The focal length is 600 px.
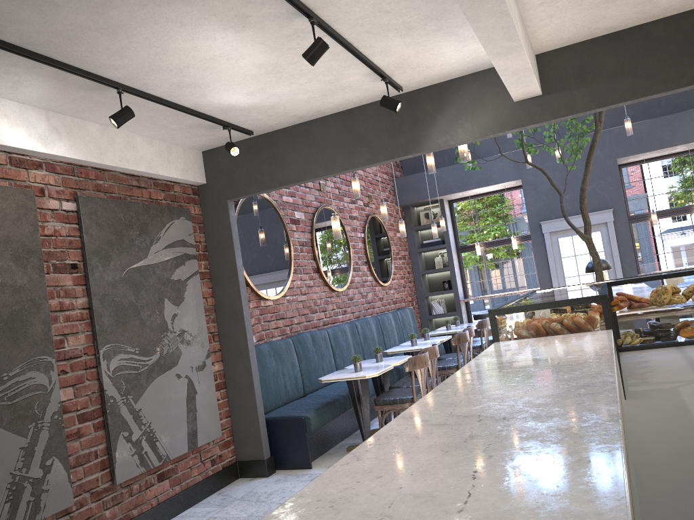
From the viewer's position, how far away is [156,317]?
4736 millimetres

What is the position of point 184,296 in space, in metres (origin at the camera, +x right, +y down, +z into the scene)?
(-1.37, 0.26, 5.08)

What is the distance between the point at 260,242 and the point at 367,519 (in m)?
5.70

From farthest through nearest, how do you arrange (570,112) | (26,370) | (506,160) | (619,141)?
1. (506,160)
2. (619,141)
3. (570,112)
4. (26,370)

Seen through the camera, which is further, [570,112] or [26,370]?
[570,112]

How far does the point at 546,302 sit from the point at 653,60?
2433mm

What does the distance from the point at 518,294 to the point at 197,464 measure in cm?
750

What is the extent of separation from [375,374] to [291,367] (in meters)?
1.19

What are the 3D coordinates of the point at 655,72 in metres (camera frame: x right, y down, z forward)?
(2.09, -1.31, 4.08)

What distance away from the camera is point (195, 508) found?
4.72 meters

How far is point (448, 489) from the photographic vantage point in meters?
0.89

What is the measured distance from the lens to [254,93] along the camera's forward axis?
4301 millimetres

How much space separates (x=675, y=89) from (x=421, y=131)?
1.77 m

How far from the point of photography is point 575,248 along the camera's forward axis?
32.4 ft

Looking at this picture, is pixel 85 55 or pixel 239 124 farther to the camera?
pixel 239 124

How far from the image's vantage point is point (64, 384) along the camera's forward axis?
12.8 ft

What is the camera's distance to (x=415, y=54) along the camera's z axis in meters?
4.03

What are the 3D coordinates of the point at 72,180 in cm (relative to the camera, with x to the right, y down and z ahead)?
(-194, -60, 424)

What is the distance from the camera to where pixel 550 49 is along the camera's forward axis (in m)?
4.32

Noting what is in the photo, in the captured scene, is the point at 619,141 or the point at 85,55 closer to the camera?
the point at 85,55

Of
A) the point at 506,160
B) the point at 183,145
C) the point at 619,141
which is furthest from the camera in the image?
the point at 506,160

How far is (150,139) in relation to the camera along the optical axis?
4.93 metres

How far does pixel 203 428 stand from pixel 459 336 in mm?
3216
